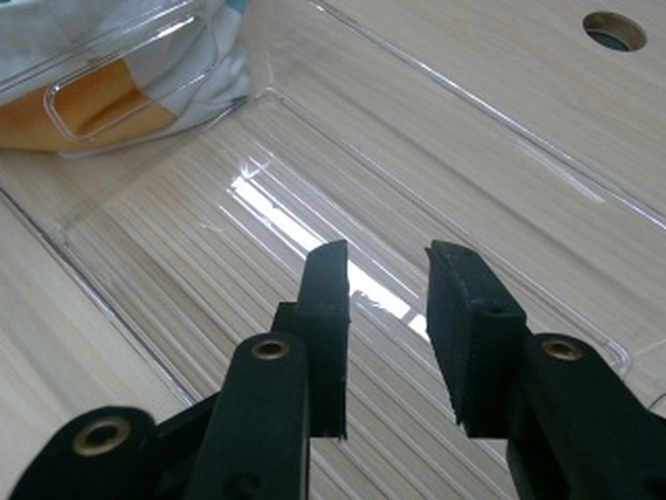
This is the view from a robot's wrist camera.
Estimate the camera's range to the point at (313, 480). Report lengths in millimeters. 181 millimetres
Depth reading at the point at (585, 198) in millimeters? 258 millimetres
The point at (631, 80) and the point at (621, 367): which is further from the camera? the point at (631, 80)
